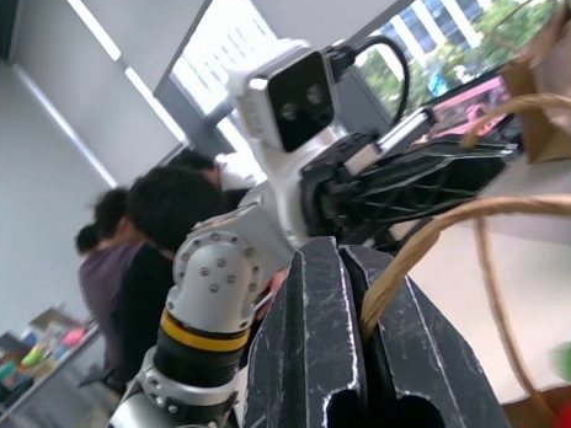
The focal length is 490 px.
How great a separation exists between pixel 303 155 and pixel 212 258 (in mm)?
89

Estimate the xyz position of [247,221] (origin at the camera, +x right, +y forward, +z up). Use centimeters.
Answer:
(-2.2, 29.4, -0.5)

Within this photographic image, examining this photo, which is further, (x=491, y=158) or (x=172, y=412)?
(x=172, y=412)

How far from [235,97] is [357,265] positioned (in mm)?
182

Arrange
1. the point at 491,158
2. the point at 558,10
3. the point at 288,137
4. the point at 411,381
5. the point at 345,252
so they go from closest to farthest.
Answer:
the point at 411,381 < the point at 345,252 < the point at 491,158 < the point at 288,137 < the point at 558,10

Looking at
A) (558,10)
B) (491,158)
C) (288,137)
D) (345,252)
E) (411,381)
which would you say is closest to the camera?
(411,381)

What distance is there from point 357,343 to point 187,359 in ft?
0.858

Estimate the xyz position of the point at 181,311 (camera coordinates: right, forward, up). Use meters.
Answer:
(-0.064, 0.304, -0.060)

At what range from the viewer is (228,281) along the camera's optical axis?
0.983 feet

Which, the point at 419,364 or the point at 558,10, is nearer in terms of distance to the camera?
the point at 419,364

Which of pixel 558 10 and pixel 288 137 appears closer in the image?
pixel 288 137

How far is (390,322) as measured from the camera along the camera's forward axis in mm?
67

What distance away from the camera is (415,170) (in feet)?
0.648

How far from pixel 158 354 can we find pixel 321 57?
8.22 inches

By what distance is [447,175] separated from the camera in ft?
0.611

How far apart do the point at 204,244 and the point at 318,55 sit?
0.445ft

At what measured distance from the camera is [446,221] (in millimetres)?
85

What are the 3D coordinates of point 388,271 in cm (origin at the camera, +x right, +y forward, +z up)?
(1.6, 7.3, -0.9)

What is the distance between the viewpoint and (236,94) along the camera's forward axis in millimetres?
241

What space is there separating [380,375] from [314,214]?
0.184 metres

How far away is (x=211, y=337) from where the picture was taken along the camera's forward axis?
0.305 metres

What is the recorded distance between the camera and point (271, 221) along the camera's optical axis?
0.289 meters

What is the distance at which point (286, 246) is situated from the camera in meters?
0.294
